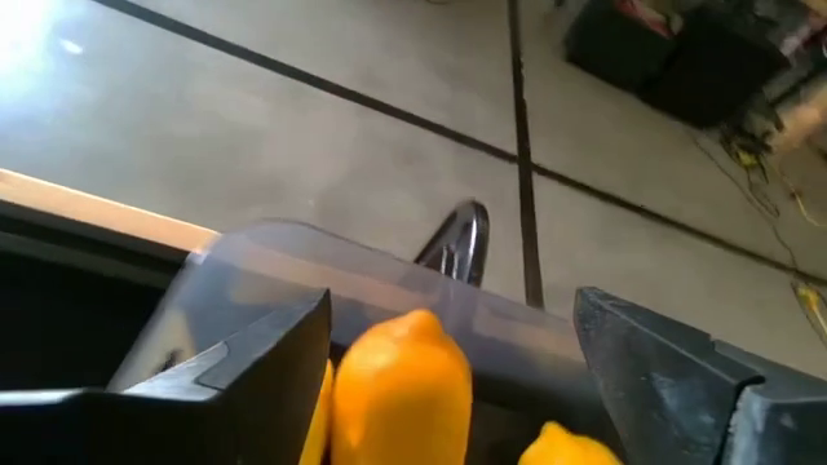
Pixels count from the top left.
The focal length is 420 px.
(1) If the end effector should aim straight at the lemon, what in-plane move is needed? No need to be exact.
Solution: Left: 2 centimeters, down: 3 centimeters.
